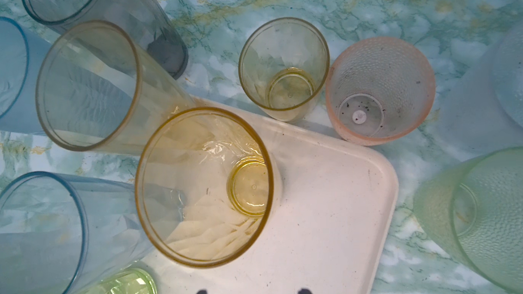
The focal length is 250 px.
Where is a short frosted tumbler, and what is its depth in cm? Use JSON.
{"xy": [32, 247], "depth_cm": 18.3}
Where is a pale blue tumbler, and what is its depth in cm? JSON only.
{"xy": [1, 53], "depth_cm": 22.5}
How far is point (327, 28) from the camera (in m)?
0.280
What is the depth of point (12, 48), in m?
0.223
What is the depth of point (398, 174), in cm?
24.7
